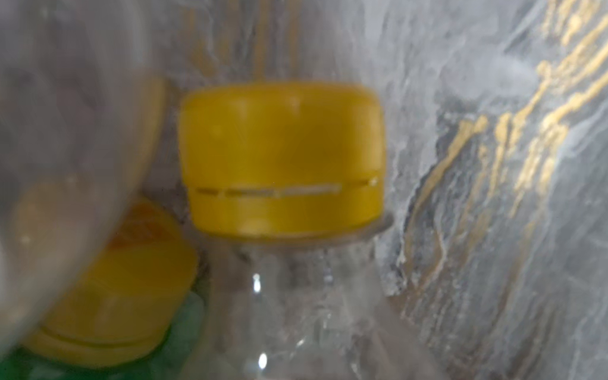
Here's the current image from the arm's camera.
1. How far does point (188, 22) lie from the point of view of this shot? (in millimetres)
77 millimetres
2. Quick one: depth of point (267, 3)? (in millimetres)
73 millimetres
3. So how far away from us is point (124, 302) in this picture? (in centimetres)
7 centimetres
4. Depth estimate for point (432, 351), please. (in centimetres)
9 centimetres
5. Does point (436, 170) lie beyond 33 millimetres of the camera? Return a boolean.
true
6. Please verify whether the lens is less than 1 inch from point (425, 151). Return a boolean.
false
